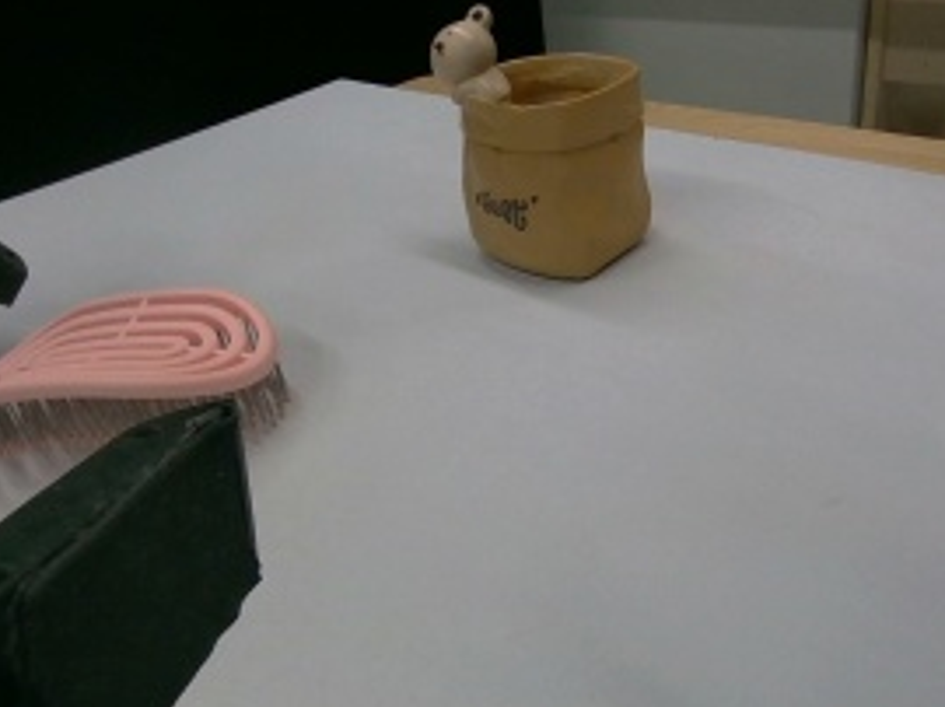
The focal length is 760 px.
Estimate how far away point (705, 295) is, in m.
0.31
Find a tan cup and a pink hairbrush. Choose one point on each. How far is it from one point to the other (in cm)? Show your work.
Tan cup: pixel (554, 190), depth ~ 30.2 cm
Pink hairbrush: pixel (148, 351), depth ~ 26.6 cm
Offset across the image ~ 15.7 cm
Depth offset = 30.2 - 26.6 = 3.6 cm
Distance = sqrt(offset across the image**2 + depth offset**2) = sqrt(15.7**2 + 3.6**2) = 16.1 cm
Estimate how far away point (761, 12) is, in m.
1.40
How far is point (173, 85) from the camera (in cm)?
122.4
